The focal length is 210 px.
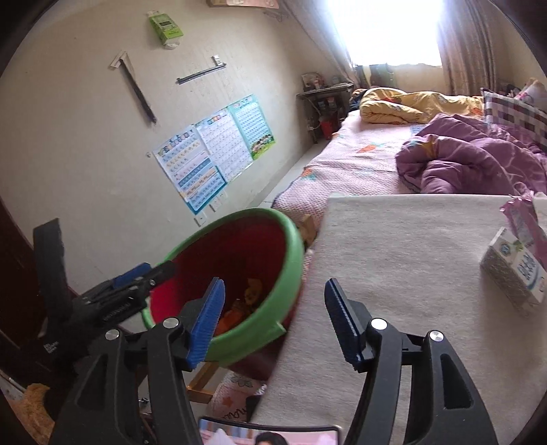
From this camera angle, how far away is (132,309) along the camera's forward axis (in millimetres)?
134

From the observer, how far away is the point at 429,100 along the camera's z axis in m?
1.069

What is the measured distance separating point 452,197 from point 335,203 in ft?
0.723

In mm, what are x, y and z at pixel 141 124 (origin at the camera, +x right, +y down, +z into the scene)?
(-875, -700, 1053)

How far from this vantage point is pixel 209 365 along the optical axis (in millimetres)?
507

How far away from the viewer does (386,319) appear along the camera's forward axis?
19.2 cm

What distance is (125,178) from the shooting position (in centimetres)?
106.4

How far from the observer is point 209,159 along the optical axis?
1543 mm

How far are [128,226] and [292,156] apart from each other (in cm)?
192.1

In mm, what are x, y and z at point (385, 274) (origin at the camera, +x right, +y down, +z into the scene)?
(137, 53, 230)

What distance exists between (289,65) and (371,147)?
190.9 cm

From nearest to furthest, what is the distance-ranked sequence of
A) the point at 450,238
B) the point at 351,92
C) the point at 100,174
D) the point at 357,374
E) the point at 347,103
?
1. the point at 357,374
2. the point at 450,238
3. the point at 100,174
4. the point at 351,92
5. the point at 347,103

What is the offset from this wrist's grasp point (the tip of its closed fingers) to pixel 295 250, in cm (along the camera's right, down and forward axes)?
(2.3, -1.5, 10.5)

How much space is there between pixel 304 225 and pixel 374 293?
25.11 inches

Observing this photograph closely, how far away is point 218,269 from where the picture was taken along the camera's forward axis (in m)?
0.400

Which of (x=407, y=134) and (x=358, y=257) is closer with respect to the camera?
(x=358, y=257)

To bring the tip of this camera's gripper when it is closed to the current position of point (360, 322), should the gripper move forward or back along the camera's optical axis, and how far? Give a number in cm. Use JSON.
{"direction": "back", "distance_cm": 5.2}

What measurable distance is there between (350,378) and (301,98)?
9.570 feet

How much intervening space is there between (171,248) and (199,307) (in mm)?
1494

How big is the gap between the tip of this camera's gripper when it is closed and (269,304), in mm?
71

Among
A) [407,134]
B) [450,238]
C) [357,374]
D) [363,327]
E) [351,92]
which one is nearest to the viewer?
[363,327]

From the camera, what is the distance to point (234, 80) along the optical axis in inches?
60.97

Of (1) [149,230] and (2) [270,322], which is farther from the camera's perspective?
(1) [149,230]

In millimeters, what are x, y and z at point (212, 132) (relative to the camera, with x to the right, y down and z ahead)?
(-497, -786, 1509)

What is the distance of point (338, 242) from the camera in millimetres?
295

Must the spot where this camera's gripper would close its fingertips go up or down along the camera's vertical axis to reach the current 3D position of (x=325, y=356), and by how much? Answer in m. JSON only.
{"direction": "down", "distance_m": 0.096}
